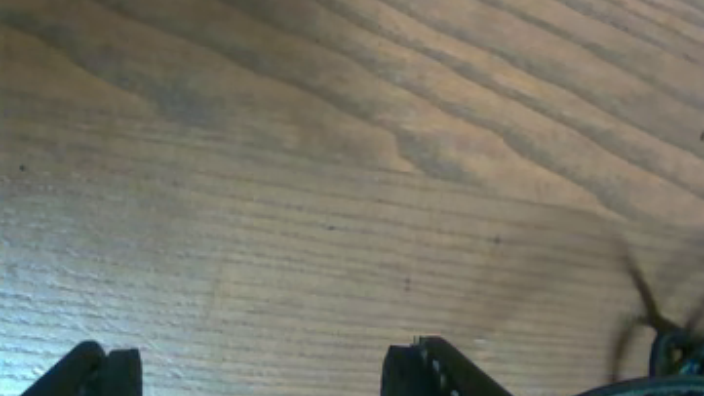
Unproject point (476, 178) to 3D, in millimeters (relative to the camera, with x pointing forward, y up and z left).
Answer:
(227, 7, -42)

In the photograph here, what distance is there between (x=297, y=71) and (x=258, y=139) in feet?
0.079

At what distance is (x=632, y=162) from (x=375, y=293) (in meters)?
0.123

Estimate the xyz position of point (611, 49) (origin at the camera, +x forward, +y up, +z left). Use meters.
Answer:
(0.252, 0.057, -0.097)

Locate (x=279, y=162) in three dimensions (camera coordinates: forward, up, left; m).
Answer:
(0.190, 0.011, 0.022)

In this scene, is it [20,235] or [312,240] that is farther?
[312,240]

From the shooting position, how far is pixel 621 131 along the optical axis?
26.0 centimetres

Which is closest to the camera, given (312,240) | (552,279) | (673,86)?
(312,240)

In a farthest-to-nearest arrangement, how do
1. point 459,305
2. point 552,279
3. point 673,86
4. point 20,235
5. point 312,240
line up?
point 673,86 → point 552,279 → point 459,305 → point 312,240 → point 20,235

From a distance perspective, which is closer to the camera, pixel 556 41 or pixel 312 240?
pixel 312 240

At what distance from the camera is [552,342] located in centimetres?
25.4

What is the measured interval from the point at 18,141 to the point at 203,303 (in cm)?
6.9

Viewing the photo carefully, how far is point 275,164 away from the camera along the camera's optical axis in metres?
0.189

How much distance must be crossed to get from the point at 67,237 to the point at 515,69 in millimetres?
160

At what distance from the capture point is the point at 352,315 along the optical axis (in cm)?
20.9

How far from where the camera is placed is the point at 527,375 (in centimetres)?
25.0

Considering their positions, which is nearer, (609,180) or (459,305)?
(459,305)

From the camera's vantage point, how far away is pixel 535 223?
0.243m

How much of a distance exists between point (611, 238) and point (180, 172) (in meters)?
0.173

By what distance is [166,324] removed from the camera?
17.8 cm

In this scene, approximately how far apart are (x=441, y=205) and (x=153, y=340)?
0.340 feet

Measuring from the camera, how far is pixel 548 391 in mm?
256

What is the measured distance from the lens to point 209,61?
175 millimetres
